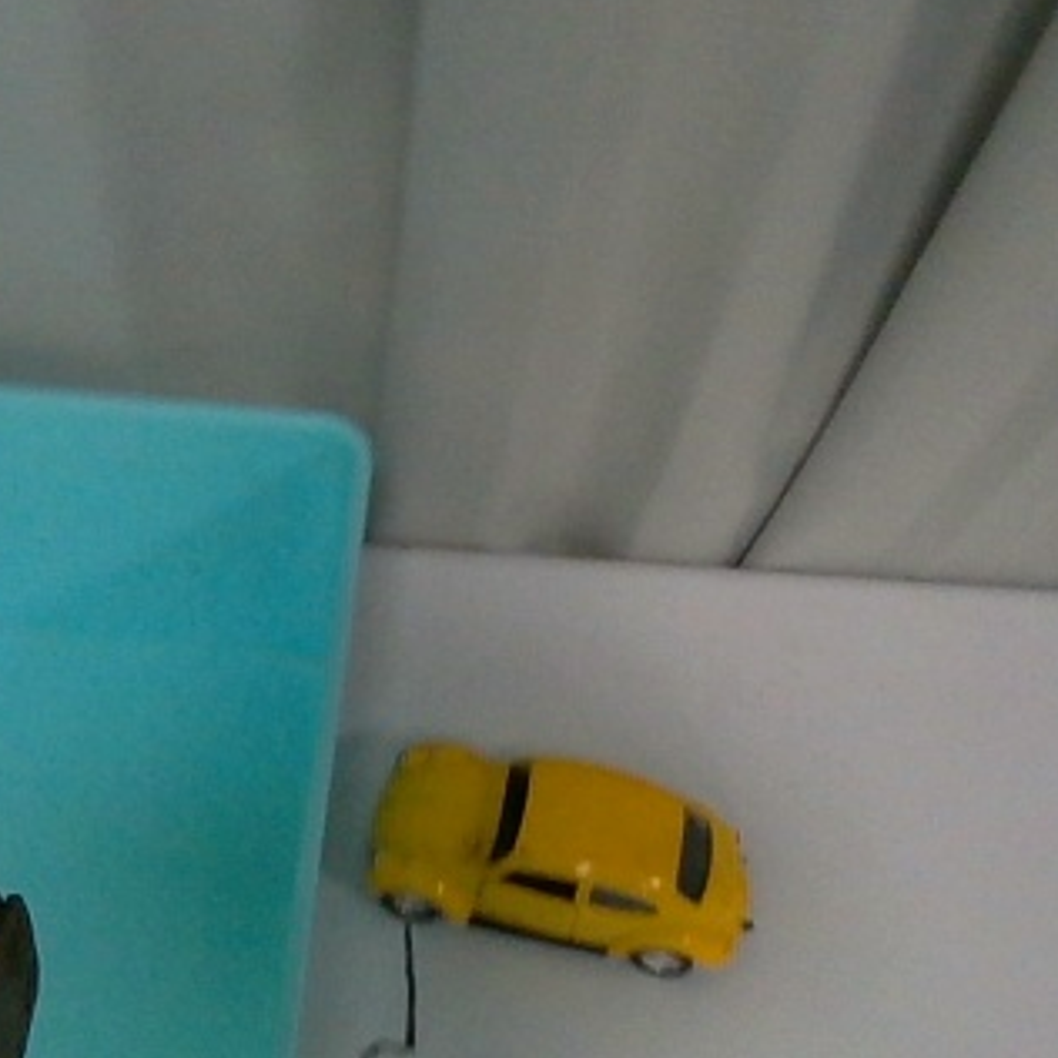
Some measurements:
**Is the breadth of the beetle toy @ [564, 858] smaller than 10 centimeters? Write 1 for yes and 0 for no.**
1

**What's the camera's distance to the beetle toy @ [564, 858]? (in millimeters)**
344 millimeters.

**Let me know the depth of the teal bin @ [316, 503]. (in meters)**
0.355 meters.

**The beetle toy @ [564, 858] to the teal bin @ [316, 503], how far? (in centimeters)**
11.3 centimeters.

